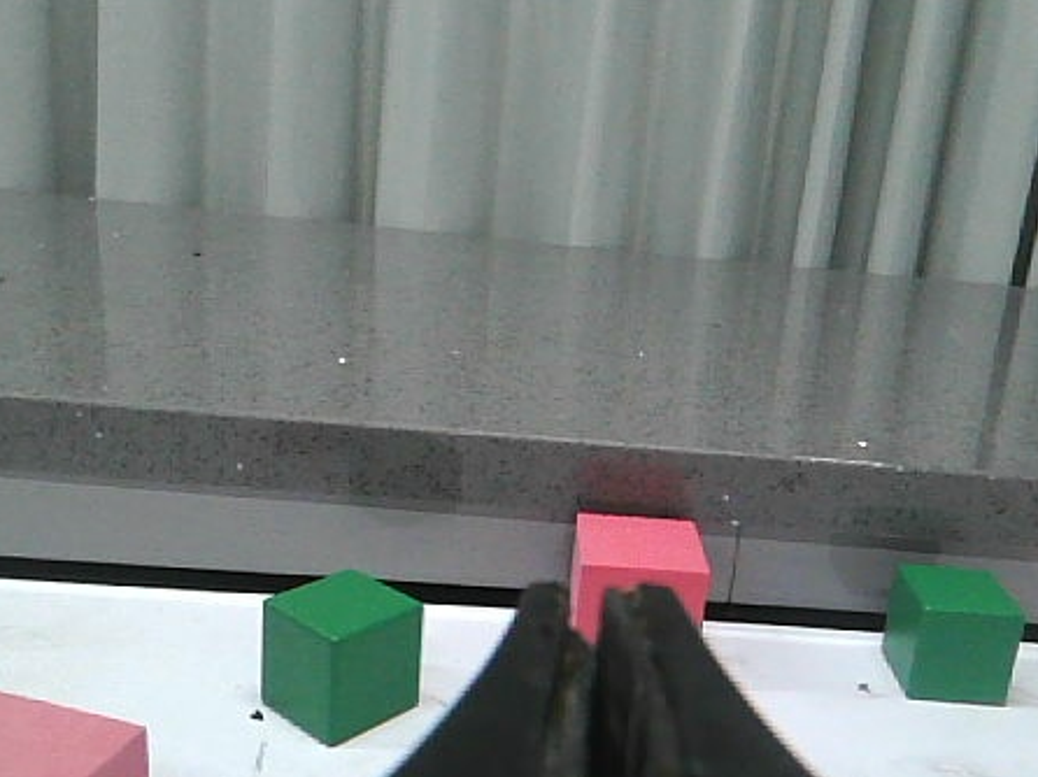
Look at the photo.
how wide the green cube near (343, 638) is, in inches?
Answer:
Somewhere near 2.5 inches.
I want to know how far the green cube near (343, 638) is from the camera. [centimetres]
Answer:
Depth: 45.6 centimetres.
